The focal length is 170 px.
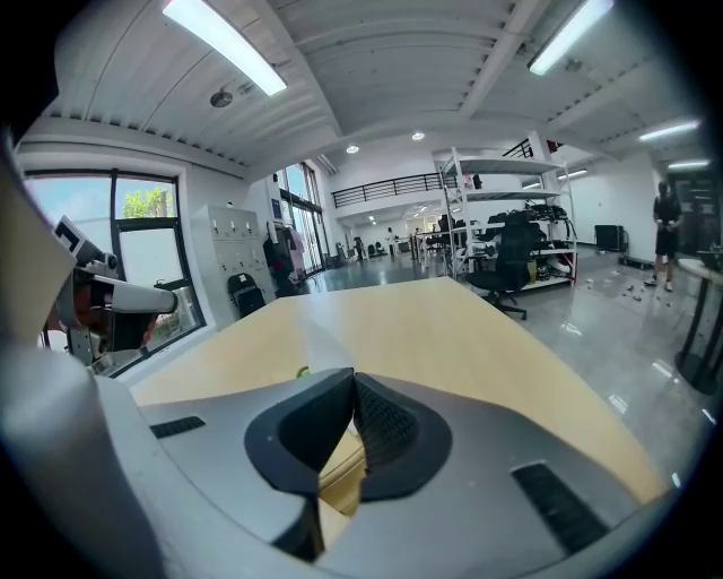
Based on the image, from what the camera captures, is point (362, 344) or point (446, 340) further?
point (362, 344)

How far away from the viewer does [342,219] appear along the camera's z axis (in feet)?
16.143

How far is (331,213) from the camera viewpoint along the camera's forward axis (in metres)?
4.935

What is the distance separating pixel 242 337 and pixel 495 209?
264.92 inches

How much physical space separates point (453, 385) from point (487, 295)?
2.092 metres

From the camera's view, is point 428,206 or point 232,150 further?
point 428,206

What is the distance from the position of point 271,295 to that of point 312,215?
314.5 cm

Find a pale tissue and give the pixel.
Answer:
[327, 344]

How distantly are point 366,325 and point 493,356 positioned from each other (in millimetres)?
325

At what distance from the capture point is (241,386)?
289mm

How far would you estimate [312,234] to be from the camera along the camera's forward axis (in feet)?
15.219

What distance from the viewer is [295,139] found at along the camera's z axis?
1.998 meters

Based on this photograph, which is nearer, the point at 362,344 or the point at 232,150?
the point at 362,344

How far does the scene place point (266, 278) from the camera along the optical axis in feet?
7.754

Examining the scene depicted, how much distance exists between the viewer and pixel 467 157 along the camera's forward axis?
4.884 ft

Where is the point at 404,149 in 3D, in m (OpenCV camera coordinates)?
(1.427, -4.323, 4.306)

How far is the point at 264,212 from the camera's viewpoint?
2.974 metres

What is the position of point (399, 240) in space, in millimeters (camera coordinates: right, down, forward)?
(1168, -1428, 4734)
